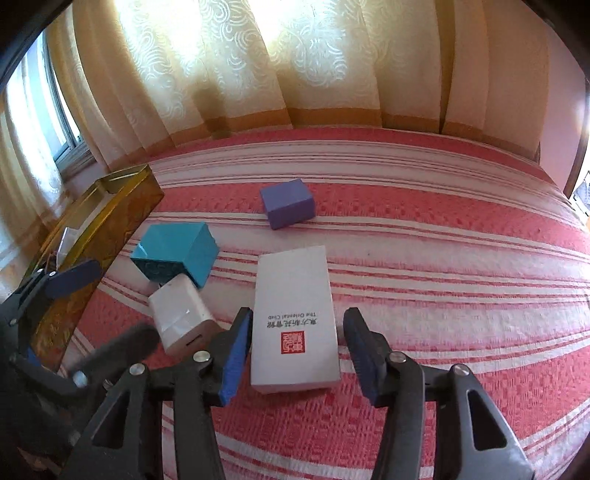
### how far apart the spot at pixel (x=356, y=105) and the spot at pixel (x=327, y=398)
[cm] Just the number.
36.9

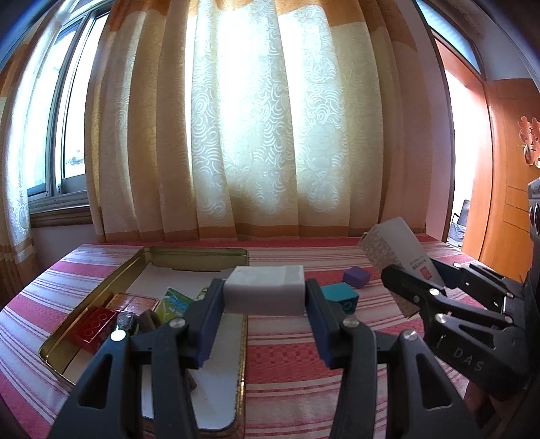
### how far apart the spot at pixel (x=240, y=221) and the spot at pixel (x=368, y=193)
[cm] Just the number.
36.4

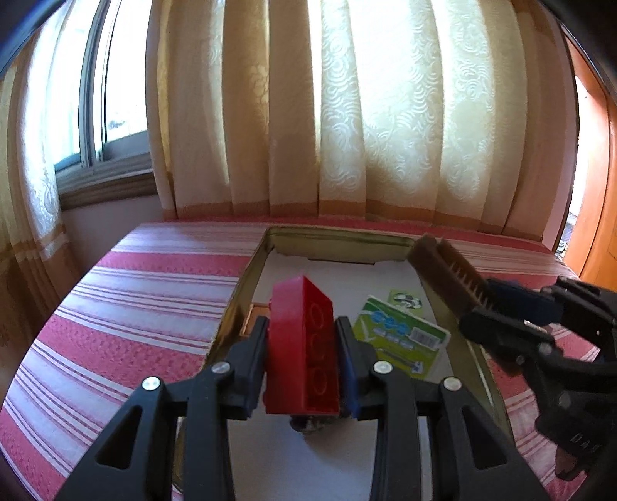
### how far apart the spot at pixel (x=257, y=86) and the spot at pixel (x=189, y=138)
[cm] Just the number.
14.9

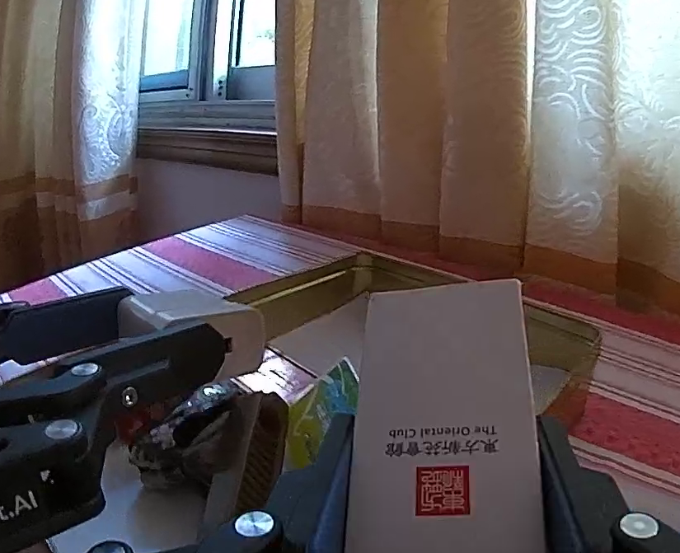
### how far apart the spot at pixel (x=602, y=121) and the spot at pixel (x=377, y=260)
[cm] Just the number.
21.9

